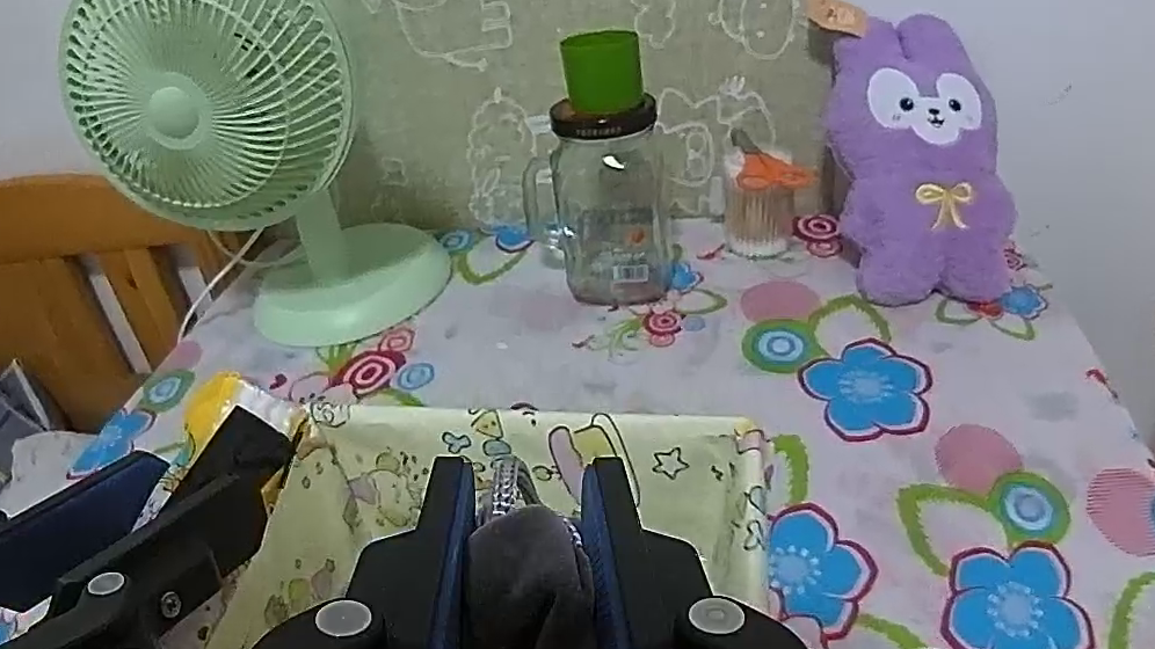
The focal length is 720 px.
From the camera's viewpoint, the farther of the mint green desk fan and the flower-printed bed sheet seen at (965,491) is the mint green desk fan.
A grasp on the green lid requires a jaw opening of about 50 millimetres.
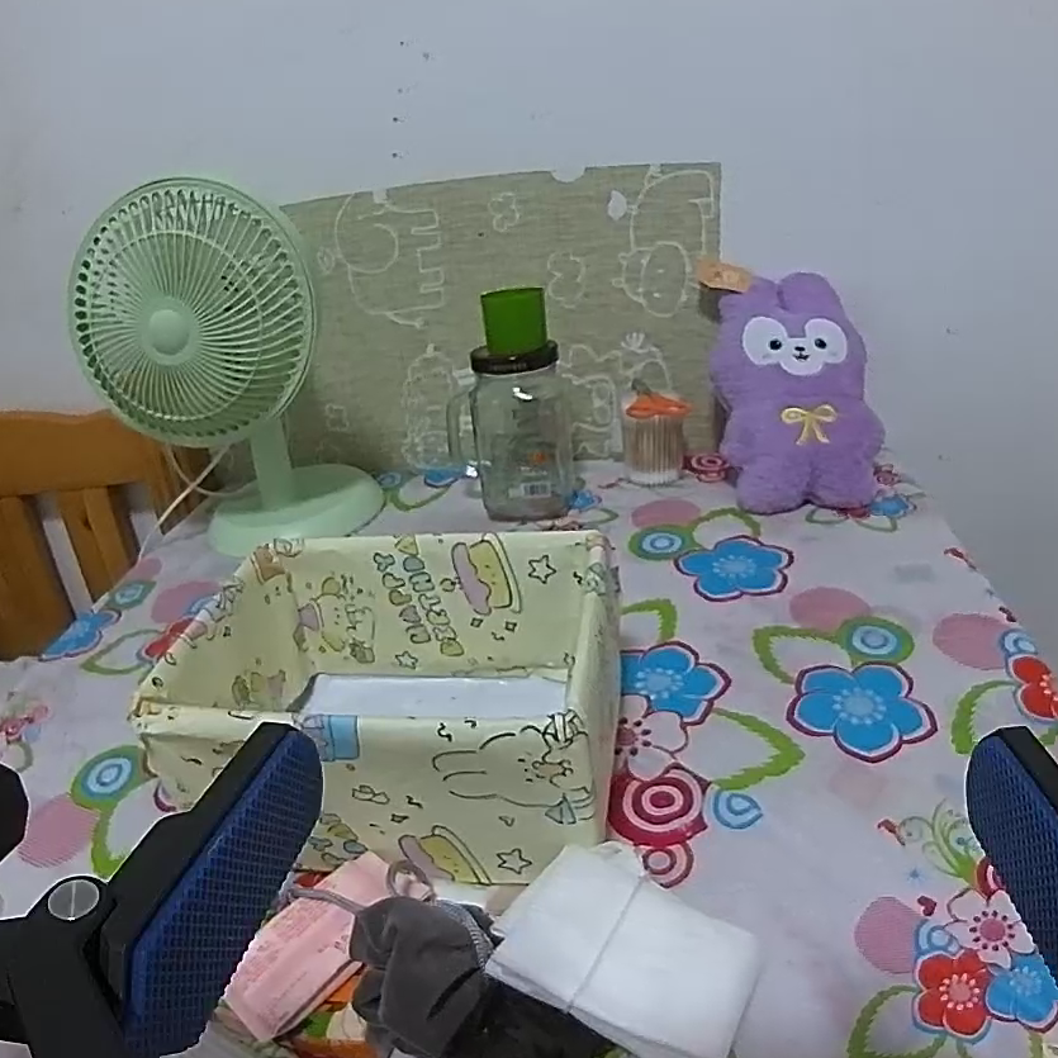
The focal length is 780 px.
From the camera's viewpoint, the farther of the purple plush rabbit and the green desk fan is the purple plush rabbit.
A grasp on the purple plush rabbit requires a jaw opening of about 119 millimetres.
